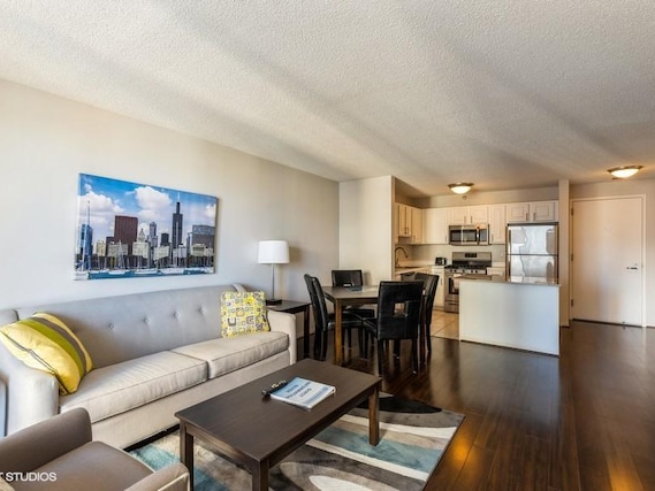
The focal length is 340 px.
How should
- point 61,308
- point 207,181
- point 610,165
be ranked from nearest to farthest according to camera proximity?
point 61,308, point 207,181, point 610,165

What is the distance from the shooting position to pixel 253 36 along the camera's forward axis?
1775 mm

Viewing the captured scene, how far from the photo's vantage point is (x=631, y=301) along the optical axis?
17.9 ft

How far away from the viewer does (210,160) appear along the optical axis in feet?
11.6

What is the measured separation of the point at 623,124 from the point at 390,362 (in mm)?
3104

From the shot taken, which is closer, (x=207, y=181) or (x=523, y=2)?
(x=523, y=2)

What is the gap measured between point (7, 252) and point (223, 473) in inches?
80.1

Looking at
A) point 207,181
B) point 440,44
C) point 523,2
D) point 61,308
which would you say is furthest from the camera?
point 207,181

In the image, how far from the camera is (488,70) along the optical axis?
6.92 feet

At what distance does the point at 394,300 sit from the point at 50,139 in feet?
10.2

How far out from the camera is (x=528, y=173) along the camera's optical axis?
16.0 feet

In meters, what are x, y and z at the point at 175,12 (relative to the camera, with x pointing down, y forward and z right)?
(-1.11, 1.60, -0.72)

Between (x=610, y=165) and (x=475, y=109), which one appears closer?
(x=475, y=109)

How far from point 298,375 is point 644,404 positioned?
9.06ft

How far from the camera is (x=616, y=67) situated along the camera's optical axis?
6.77ft

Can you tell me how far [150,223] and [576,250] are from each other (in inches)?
258

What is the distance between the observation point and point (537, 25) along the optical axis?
169cm

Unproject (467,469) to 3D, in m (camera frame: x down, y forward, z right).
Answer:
(1.27, 1.90, 0.79)

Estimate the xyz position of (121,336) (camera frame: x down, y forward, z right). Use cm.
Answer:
(68, 252, -155)

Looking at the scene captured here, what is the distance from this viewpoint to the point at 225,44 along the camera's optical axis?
1.85 m

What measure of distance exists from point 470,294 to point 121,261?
160 inches

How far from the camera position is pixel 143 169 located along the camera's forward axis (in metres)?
2.97

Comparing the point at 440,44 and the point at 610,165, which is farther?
the point at 610,165
